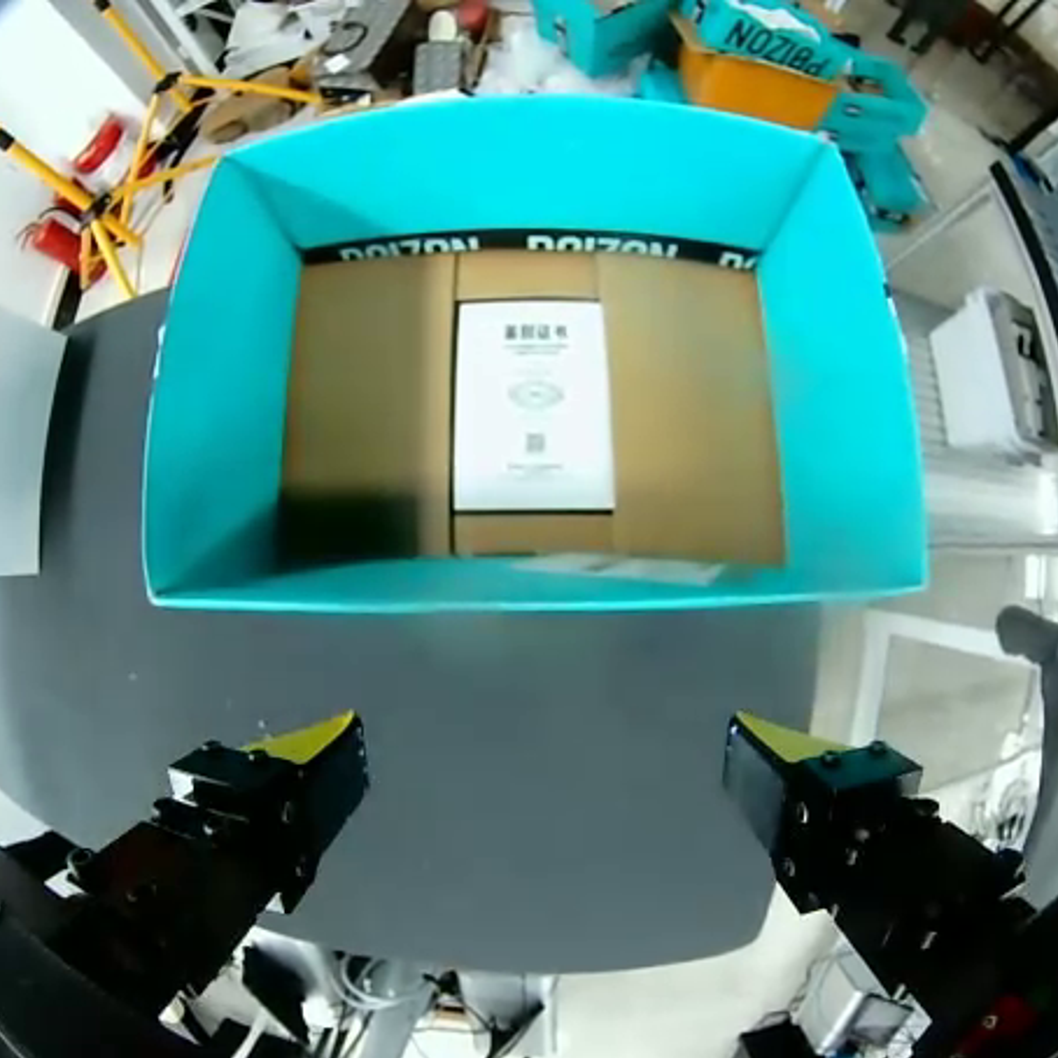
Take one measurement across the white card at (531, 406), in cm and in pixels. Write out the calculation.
Actual size ≈ 11.2 cm
Edges: (455, 406), (609, 406)
Size in the image = 609 − 455 = 154 px
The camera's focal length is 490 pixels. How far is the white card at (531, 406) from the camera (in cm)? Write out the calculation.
Depth = focal length × actual size ÷ size in the image = 490 × 11.2 ÷ 154 = 35.6 cm
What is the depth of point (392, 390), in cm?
34.2
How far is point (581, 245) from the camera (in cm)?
33.1
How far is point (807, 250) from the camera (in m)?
0.26
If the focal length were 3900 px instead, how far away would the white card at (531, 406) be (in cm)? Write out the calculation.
Depth = focal length × actual size ÷ size in the image = 3900 × 11.2 ÷ 154 = 283.6 cm
